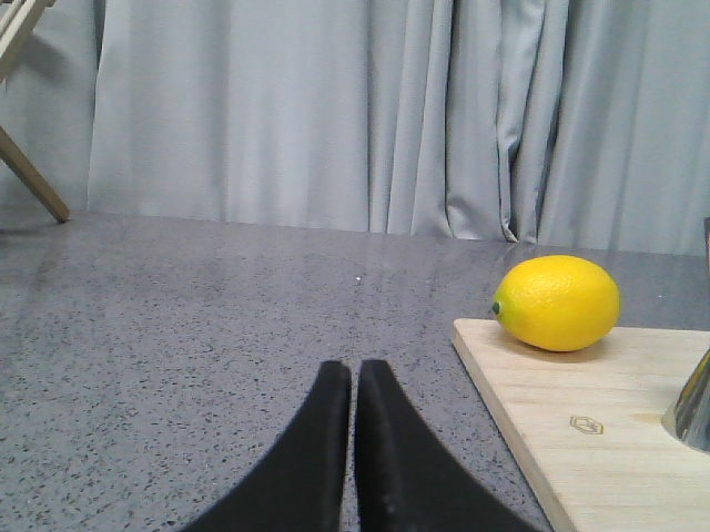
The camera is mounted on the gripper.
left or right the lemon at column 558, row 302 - right
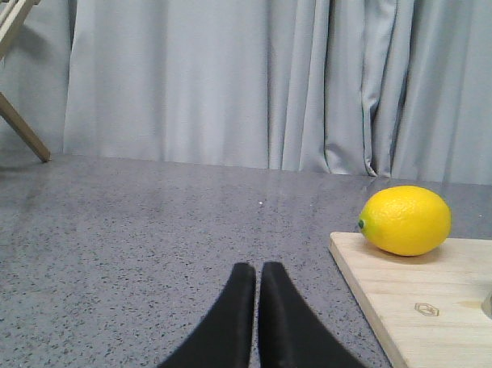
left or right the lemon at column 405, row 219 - right
